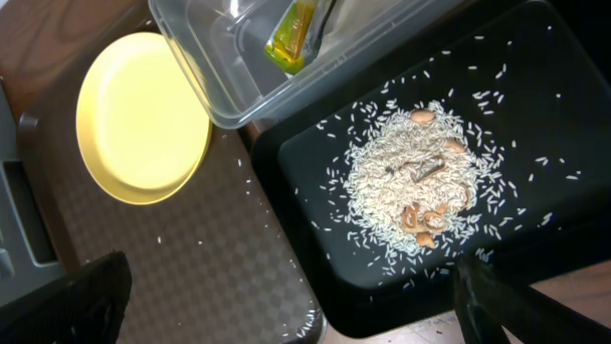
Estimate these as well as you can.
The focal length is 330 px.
end effector to the brown serving tray seen at [221, 292] axial - 18 cm.
Own-frame vertical gripper shift toward the brown serving tray seen at [221, 292] - Down.
the yellow plate seen at [143, 119] distance along gripper axis - 28 cm.
the brown serving tray seen at [221, 292] L/R of the fingertips - Left.
the black tray seen at [558, 127] distance along gripper axis - 15 cm.
fingertip-to-yellow plate seen at [143, 119] lateral offset - Left: 17 cm.
the black tray seen at [558, 127] lateral side vs the fingertips - Right.
